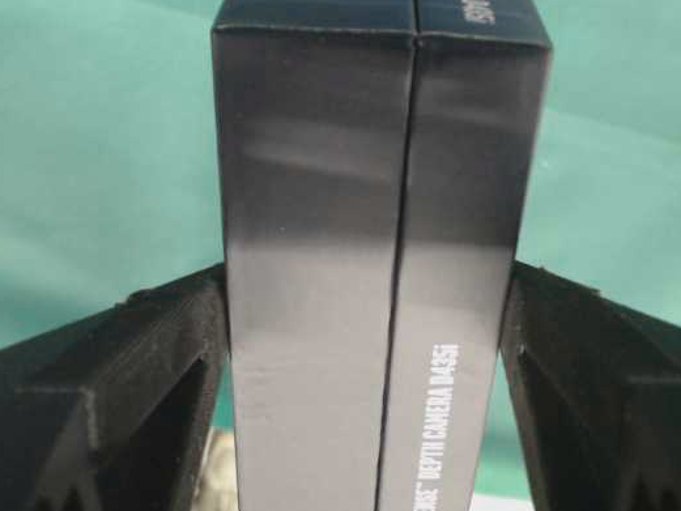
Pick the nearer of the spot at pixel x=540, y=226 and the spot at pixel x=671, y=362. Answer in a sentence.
That would be the spot at pixel x=671, y=362.

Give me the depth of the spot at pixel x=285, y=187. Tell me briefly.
About 12.5 centimetres from the camera.

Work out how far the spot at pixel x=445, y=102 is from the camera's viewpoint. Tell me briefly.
Depth: 11.7 centimetres.

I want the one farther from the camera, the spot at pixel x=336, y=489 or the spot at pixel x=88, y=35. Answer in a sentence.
The spot at pixel x=88, y=35 is deeper.

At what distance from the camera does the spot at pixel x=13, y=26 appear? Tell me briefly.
Roughly 44.9 centimetres.

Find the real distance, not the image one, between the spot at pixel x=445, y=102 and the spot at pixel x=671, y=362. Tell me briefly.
4.6 centimetres or so.

